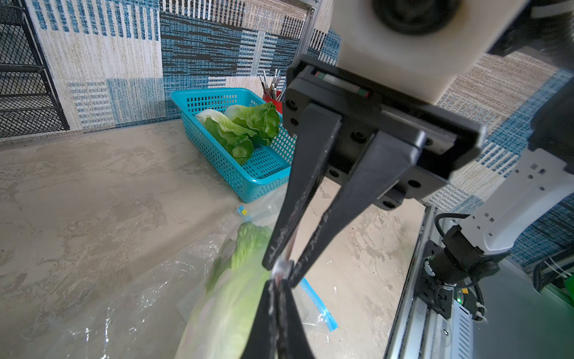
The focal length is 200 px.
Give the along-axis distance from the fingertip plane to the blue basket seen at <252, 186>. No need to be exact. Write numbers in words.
eleven inches

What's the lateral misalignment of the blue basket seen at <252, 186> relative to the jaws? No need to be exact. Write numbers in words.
left: two inches

